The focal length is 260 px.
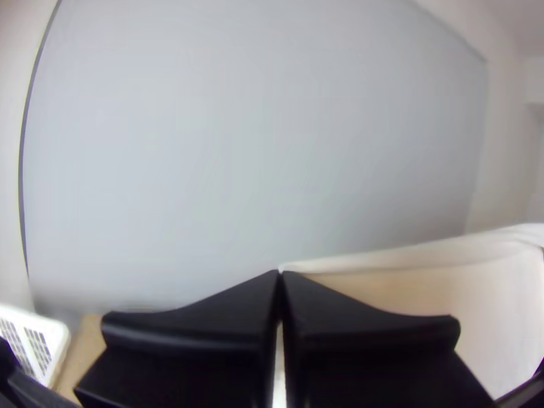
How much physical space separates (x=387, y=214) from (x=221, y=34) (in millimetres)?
803

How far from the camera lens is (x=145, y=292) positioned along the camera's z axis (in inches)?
30.07

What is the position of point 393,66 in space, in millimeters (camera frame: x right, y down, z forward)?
(414, -479, 738)

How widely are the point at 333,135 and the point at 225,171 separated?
340mm

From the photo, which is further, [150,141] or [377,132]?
[377,132]

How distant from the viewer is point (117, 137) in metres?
0.643

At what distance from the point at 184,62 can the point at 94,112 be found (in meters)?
0.307

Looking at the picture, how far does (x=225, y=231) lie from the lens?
0.767 metres

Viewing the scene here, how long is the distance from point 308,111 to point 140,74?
0.510 meters

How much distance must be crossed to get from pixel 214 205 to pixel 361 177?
0.469 m

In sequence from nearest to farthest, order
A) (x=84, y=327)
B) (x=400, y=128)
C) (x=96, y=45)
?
(x=84, y=327) → (x=96, y=45) → (x=400, y=128)

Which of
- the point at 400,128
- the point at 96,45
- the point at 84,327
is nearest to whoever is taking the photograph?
the point at 84,327

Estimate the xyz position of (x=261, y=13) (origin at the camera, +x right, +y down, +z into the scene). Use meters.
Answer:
(-0.034, -0.565, 0.625)

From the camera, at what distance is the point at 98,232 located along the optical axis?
68.9 cm

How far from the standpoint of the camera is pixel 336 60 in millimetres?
702

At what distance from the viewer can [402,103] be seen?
77.8 centimetres

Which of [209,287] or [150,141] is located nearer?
[150,141]

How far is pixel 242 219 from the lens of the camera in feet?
2.518

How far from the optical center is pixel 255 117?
70.5 centimetres

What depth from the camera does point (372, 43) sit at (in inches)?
27.72

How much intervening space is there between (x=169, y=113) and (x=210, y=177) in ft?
0.722

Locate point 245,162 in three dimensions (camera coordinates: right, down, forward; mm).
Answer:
(-76, -119, 730)

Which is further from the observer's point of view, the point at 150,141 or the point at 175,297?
the point at 175,297
